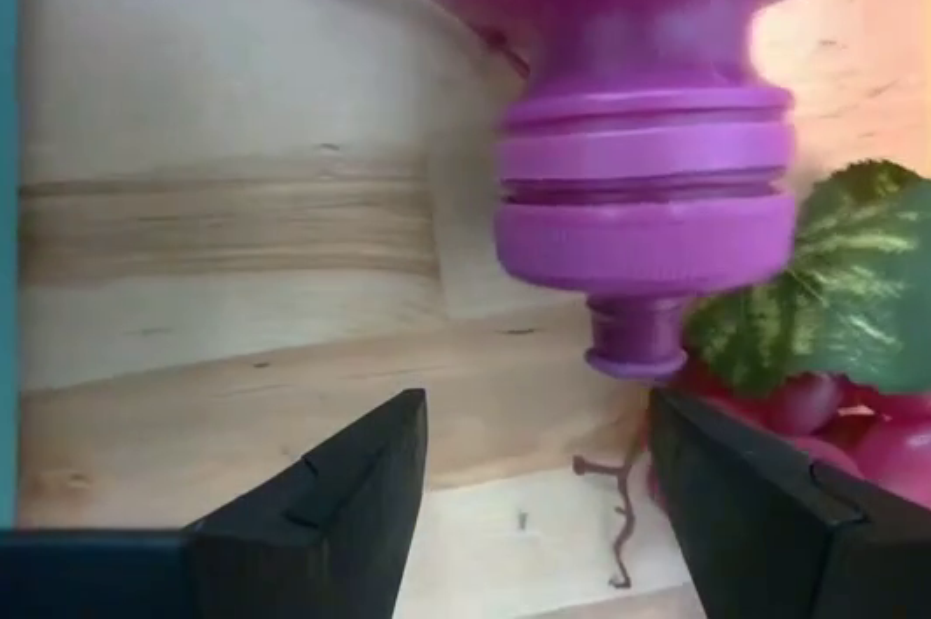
The purple bottle is the target. How far do I shift sideways and vertically to align?

right by 0.4 in, up by 1.6 in

